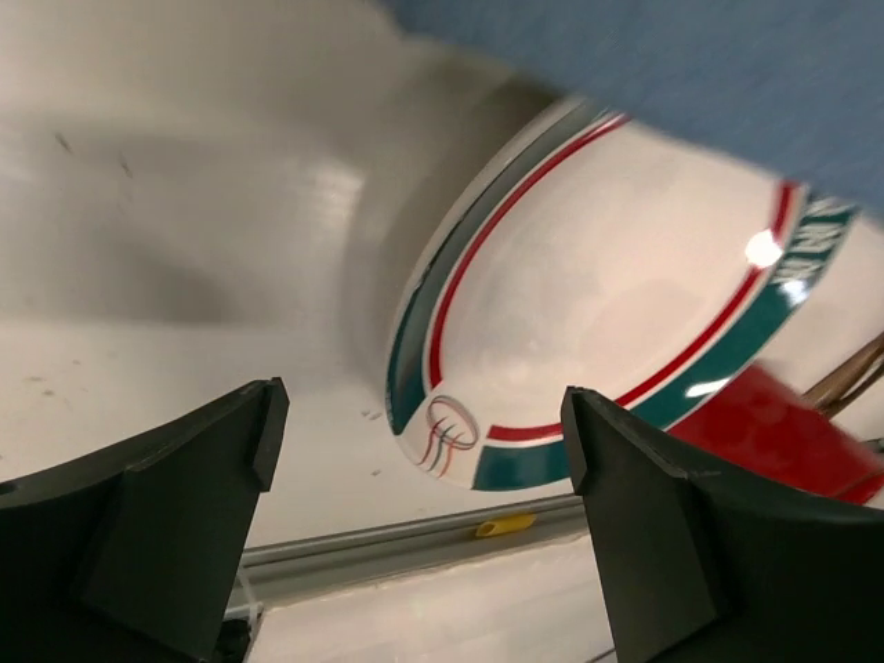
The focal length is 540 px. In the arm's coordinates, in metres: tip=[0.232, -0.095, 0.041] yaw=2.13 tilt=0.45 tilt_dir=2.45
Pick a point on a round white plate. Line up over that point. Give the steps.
Round white plate: pixel (627, 263)
Spot straight below the gripper: (396, 354)
Error right in the picture ≈ 0.102 m
Error up in the picture ≈ -0.007 m (measured parallel to the ground, though from here the point appears above the landing spot)
Picture right, in the arm's axes = (cos(yaw), sin(yaw)) = (cos(2.13), sin(2.13)) = (-0.531, 0.848)
Picture up, in the arm's axes = (-sin(yaw), cos(yaw)) = (-0.848, -0.531)
Move = error right · picture right + error up · picture up = 0.102 · (-0.531, 0.848) + (-0.007) · (-0.848, -0.531) = (-0.048, 0.090) m
Target = tip + move = (0.232, -0.095) + (-0.048, 0.090) = (0.184, -0.005) m
Length of the move = √((-0.048)² + 0.090²) = 0.102 m
Lined up before moving (within 0.02 m)? 0.102 ≥ 0.02, so no
